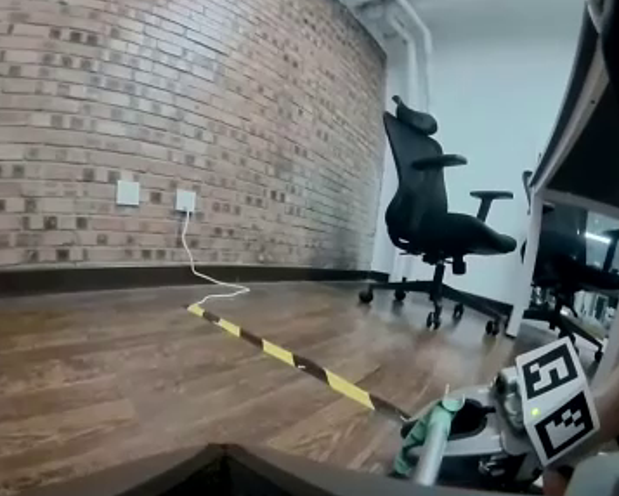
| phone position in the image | No phone in this image |
| depth to the office chair seen at 439,231 | 1.199 m |
